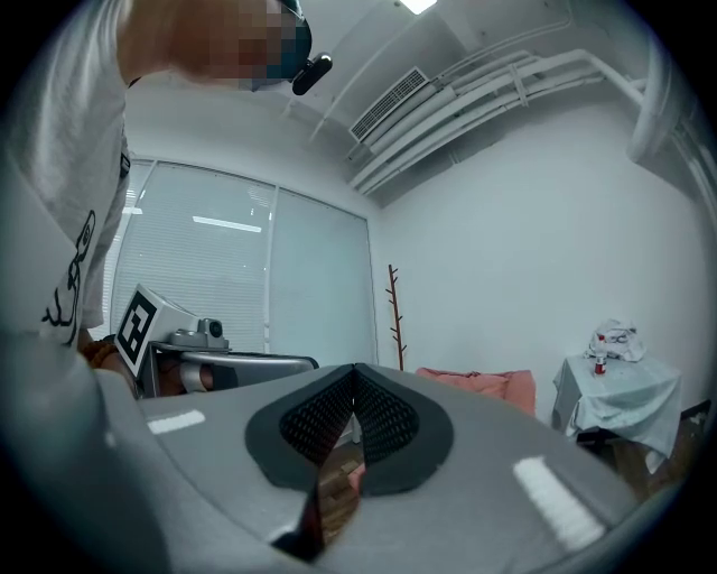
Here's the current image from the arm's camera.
Checking: how far is pixel (277, 207) from my camera right now in meters?
=> 1.25 m
Checking: how far is pixel (345, 305) from my camera right now in meters?
=> 1.53 m
Checking: how far is pixel (326, 303) from my camera right now in meters?
=> 1.41 m
Checking: how far is pixel (381, 241) from my camera right now in meters?
=> 1.99 m
Checking: how far is pixel (466, 146) from my camera right now in meters?
=> 1.23 m
Checking: how far is pixel (489, 360) from my camera right now in meters?
=> 1.08 m
What's the straight distance from pixel (381, 241) over to pixel (466, 146) in meters?
=> 1.39 m
